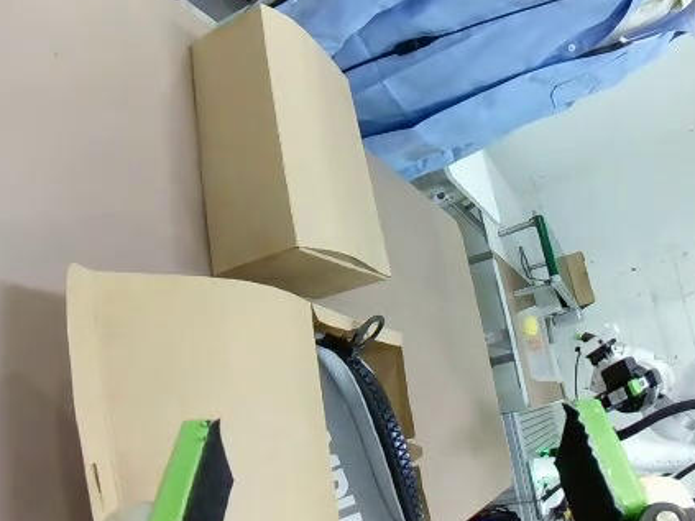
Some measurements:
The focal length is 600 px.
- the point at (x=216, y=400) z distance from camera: 0.337 meters
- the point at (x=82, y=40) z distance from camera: 0.413 meters
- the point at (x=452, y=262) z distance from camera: 1.180 meters
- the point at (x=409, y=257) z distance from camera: 0.944 meters
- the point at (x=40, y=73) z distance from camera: 0.367 meters
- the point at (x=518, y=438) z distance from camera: 2.231 meters
